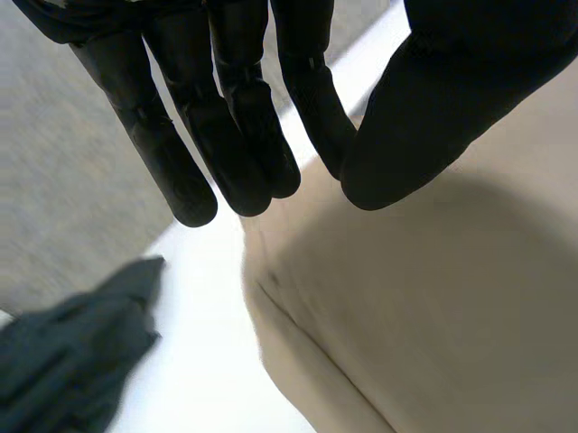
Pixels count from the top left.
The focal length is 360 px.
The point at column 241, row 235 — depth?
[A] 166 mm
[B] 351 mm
B
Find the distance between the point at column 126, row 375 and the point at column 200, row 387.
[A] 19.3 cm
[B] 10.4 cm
B
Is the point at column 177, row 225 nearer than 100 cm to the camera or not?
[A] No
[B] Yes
B
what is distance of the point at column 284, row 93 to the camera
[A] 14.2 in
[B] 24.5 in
B
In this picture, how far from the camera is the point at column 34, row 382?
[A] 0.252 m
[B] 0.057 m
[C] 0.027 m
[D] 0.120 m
A
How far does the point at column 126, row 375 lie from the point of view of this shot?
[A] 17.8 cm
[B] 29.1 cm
B
